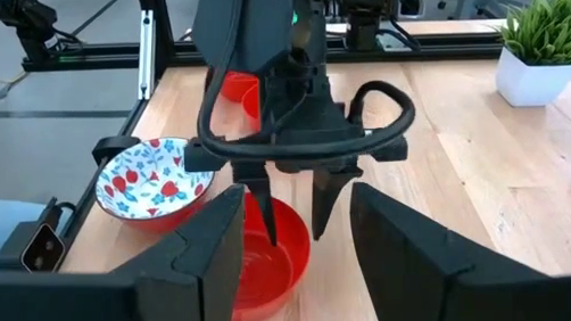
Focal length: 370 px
<question>What is the distance that the fingertips are from the plain red mini bowl at pixel (273, 264)? Round it.</question>
<answer>25 cm.</answer>
